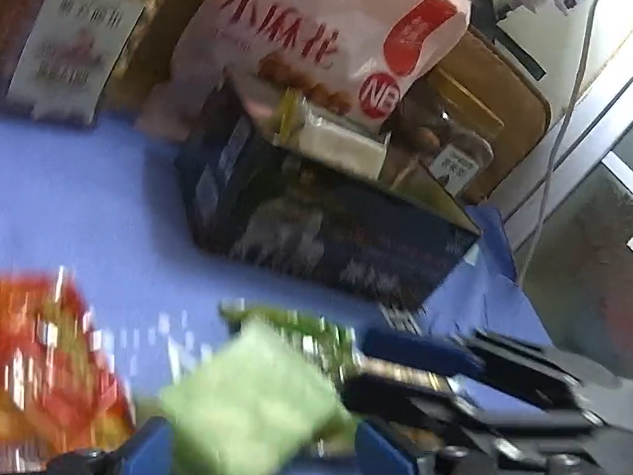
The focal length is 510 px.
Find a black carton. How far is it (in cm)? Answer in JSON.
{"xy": [260, 202], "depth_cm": 28.9}
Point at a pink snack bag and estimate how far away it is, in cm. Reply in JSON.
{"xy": [313, 9], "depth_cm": 33.5}
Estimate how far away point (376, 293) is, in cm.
37.5
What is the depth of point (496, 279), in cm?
58.8
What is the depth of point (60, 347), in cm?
18.3
